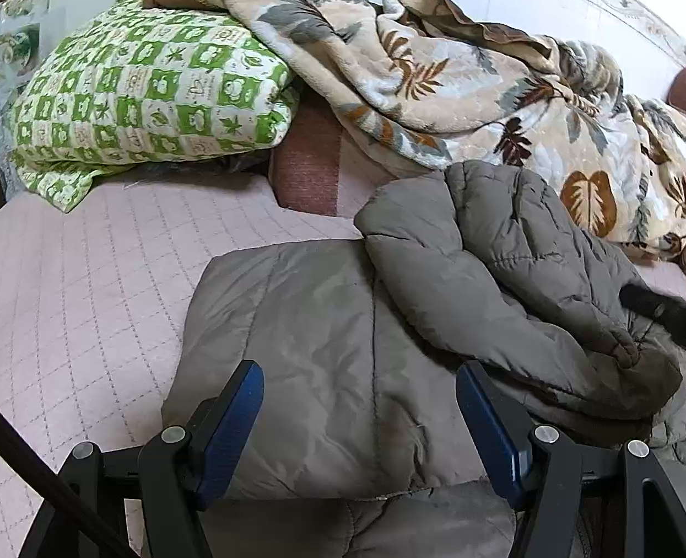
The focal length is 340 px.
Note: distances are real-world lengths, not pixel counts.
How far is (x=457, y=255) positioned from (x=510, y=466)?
151 millimetres

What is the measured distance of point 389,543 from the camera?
5.04 inches

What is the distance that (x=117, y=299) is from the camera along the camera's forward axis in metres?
0.269

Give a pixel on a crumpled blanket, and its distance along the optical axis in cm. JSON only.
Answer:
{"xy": [473, 90], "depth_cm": 39.1}

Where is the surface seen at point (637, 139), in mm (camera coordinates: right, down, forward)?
(528, -255, 401)

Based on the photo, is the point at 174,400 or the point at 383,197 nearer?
the point at 174,400

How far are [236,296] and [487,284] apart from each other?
15.6cm

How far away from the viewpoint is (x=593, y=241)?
9.25 inches

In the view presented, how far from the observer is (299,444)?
0.144m

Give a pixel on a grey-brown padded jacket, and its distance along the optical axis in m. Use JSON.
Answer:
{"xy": [319, 338], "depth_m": 0.184}

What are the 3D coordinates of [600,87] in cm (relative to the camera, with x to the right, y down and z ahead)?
(51.6, -39.1, 45.9)

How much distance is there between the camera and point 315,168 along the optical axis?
43.9 cm

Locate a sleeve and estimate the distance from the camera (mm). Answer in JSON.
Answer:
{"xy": [518, 271], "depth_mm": 186}

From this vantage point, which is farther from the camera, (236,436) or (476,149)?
(476,149)

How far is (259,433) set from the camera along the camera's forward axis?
14.8 cm

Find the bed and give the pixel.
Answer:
[60, 305]

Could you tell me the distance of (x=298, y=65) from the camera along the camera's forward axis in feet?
1.068

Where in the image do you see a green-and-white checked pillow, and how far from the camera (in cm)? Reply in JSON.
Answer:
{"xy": [154, 90], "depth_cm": 29.7}

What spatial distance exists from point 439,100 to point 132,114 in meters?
0.386

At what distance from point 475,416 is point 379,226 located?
0.147 metres

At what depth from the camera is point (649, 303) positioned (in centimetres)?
13.7

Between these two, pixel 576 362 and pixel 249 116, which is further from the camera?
pixel 249 116
